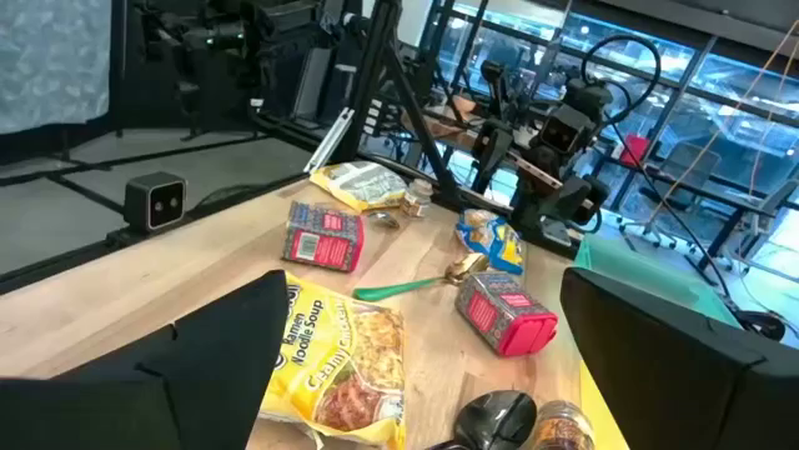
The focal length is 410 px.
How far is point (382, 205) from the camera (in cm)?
63.0
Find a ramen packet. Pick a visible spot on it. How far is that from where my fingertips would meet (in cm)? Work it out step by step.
Where the fingertips would meet: at (435, 291), depth ≈ 10.9 cm
Ramen packet: at (362, 183), depth ≈ 63.1 cm
Forward = object depth − fingertip depth = 63.1 − 10.9 = 52.2 cm
Right of the fingertips ≈ -6.2 cm
Down from the fingertips ≈ -7.9 cm
Distance = √(forward² + right² + down²) = √(52.2² + (-6.2)² + (-7.9)²) = 53.2 cm
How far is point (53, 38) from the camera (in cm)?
201.0
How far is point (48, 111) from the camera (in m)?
2.115
